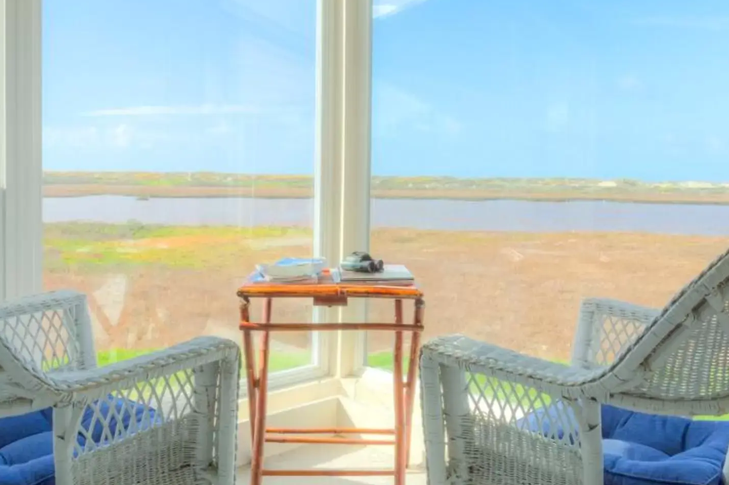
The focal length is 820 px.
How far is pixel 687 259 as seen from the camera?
105 inches

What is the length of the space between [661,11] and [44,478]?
225cm

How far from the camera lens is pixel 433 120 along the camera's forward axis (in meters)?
2.98

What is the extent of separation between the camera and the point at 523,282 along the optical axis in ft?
9.62

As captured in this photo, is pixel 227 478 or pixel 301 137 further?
pixel 301 137

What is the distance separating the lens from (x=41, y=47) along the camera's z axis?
8.23 ft

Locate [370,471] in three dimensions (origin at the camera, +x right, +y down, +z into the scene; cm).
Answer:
(2, 69, 250)

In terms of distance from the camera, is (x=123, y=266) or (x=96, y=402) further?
(x=123, y=266)

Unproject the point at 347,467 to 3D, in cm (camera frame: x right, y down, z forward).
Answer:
(-6, 77, 285)

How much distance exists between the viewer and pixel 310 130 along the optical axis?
3.02m

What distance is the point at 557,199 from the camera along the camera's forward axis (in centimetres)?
282

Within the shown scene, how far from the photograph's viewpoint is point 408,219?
9.95ft

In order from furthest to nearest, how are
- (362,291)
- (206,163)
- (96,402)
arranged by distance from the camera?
(206,163) > (362,291) > (96,402)

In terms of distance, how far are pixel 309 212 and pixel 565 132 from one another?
0.97 m

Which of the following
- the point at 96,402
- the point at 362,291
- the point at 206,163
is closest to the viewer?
the point at 96,402

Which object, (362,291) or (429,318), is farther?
(429,318)

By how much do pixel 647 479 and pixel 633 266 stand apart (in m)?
1.36

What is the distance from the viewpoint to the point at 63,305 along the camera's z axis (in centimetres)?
203

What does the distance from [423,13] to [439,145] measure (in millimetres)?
482

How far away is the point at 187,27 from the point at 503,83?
1.12 metres

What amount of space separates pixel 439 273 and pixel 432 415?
138cm

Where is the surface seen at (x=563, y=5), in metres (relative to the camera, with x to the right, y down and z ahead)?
(0.68, -0.81, 2.77)

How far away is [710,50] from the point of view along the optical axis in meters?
2.56
